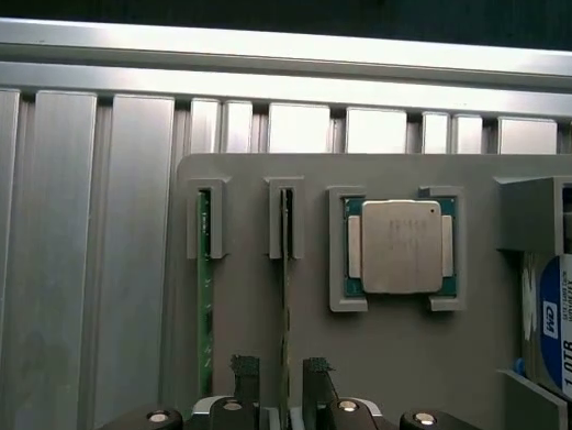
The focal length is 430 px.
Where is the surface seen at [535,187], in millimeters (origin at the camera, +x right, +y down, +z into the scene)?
(109, -12, 195)

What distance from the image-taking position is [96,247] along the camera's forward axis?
213 millimetres

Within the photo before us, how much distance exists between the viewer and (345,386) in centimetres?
21.3

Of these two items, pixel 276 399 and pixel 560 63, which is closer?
pixel 276 399

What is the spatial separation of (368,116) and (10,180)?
0.186 m

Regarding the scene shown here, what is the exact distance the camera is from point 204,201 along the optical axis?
19.0 cm

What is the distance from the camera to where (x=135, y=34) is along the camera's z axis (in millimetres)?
215

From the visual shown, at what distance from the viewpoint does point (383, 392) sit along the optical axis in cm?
21.5

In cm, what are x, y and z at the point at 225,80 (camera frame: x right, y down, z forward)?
(-3.1, -6.9, 21.9)

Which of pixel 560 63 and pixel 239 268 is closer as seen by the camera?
pixel 239 268

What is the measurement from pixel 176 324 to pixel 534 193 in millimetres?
176

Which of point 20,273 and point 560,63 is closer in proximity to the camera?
point 20,273

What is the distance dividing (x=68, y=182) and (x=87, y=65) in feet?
0.201

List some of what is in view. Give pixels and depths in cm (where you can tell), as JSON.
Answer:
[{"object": "ram", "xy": [287, 266]}, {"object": "processor chip", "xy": [401, 247], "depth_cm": 20.3}]

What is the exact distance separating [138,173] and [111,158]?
1.6cm

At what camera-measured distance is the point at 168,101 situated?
217 mm

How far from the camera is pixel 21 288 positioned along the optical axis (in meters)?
0.210

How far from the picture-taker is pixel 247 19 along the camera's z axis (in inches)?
42.28
